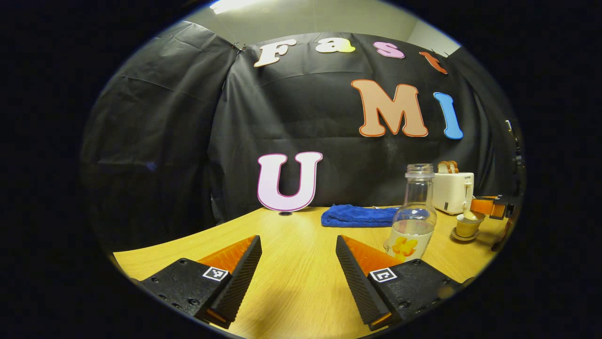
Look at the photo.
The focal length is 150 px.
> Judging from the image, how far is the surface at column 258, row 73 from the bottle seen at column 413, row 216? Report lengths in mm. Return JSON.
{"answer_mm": 1096}
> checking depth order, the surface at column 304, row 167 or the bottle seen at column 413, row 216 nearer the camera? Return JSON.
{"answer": "bottle seen at column 413, row 216"}
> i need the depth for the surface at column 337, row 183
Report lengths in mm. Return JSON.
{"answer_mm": 680}
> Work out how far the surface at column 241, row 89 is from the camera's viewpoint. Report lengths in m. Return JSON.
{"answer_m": 0.794}
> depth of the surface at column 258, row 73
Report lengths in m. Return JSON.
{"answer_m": 0.761}
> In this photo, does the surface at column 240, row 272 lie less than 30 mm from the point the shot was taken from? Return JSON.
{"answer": false}
